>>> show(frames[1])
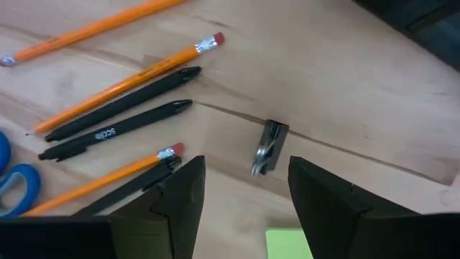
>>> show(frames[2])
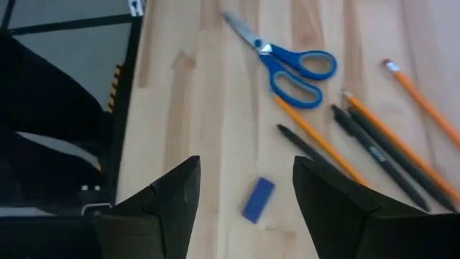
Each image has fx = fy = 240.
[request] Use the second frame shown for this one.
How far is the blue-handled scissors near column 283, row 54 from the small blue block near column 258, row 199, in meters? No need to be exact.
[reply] 0.18
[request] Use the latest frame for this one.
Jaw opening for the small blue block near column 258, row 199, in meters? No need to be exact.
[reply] 0.02
